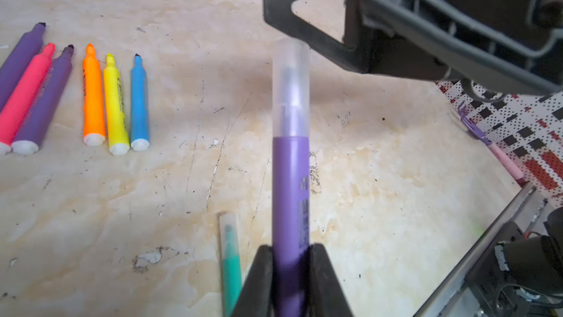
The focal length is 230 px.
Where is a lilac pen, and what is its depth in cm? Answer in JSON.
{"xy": [289, 65], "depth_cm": 9.4}
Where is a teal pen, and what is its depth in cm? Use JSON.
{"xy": [231, 270], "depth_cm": 20.1}
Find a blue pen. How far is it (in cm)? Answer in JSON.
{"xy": [139, 76], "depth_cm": 26.1}
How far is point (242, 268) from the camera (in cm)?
21.2
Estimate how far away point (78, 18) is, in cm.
28.3
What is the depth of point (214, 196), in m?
0.236
